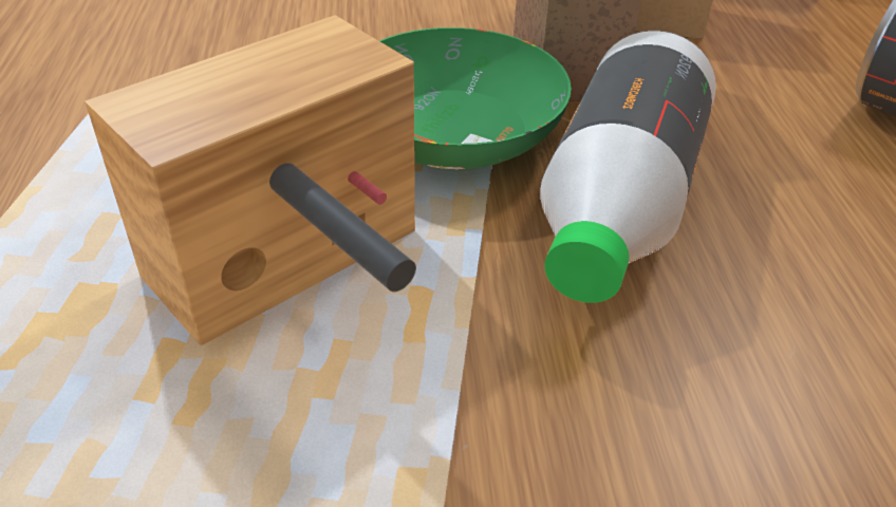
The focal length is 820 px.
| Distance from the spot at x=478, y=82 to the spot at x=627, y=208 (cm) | 16.6 centimetres |
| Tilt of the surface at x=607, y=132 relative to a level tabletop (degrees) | 14° |
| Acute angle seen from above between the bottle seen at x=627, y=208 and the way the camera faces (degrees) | 20° |
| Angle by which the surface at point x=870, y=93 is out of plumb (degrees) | 30° |
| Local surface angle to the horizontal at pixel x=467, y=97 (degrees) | 0° |
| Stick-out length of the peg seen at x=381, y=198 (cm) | 1.8 centimetres |
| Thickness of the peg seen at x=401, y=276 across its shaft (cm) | 1.2 centimetres |
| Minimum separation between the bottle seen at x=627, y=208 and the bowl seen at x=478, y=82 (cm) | 0.6 centimetres |
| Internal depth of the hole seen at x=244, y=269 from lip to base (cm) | 1.1 centimetres |
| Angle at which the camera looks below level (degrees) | 42° |
